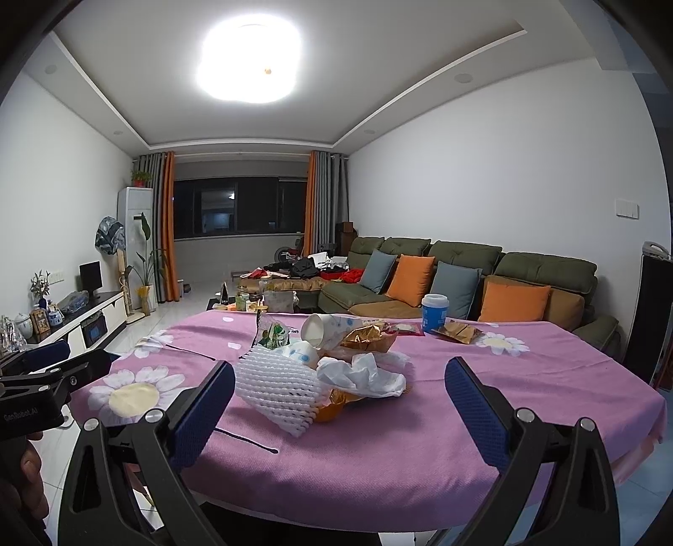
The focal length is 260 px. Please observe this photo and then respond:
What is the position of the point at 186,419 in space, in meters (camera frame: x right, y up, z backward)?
(-0.051, -0.043, -0.068)

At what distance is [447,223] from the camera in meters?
2.197

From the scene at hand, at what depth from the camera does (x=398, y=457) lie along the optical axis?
0.205 m

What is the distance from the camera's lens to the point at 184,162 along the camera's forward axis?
11.255ft

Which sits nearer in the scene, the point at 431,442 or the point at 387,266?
the point at 431,442

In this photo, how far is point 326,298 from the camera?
2556mm

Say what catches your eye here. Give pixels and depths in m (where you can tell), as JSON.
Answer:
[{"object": "green wrapper", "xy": [273, 334], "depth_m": 0.370}, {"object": "white foam fruit net", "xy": [276, 384]}, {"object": "blue-and-white tub", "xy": [433, 313], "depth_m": 0.520}]

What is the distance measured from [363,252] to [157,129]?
3270 millimetres

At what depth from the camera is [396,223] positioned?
298.5cm

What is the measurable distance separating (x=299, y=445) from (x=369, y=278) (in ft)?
7.840

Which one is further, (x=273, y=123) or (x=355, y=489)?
(x=273, y=123)

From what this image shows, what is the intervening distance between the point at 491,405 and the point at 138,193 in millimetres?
4085

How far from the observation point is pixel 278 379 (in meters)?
0.269

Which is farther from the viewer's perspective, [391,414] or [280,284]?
[280,284]

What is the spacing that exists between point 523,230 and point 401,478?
1.892 meters

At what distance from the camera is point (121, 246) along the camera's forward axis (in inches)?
95.31

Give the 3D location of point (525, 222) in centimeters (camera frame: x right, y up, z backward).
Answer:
(131.5, 48.3, -143.6)

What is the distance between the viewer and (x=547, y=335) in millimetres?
454
